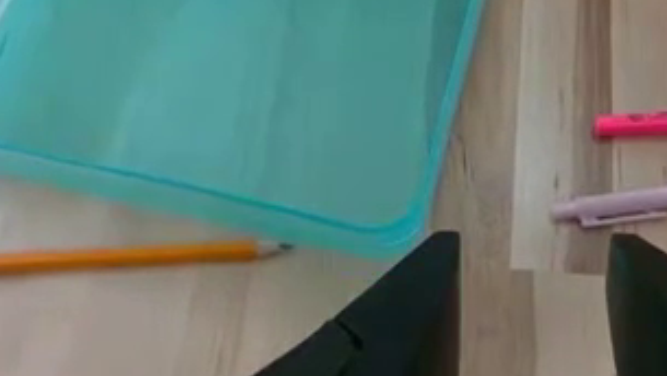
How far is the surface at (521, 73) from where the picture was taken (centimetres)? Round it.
Around 33 cm.
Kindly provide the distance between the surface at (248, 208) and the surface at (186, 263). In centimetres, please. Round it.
Around 6 cm.
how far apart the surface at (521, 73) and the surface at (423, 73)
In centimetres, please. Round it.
Around 5 cm.
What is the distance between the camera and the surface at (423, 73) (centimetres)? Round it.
Around 34 cm.
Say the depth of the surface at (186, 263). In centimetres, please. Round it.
Around 32 cm.
